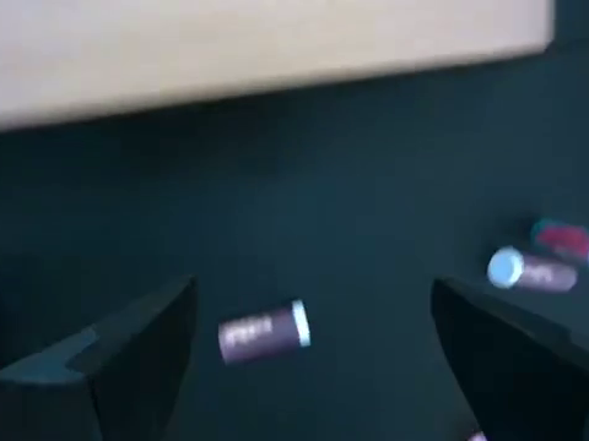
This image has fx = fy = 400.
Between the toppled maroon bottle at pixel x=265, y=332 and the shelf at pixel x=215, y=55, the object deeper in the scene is the toppled maroon bottle.
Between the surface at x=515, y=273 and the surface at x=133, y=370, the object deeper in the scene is the surface at x=515, y=273.
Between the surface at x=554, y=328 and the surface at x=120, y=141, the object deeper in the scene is the surface at x=120, y=141.
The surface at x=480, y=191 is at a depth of 30.8 centimeters.
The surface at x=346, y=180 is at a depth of 28.7 centimeters.
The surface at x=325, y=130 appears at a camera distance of 27.6 centimeters.
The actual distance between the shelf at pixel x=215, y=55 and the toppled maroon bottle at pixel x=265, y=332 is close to 18.4 centimeters.
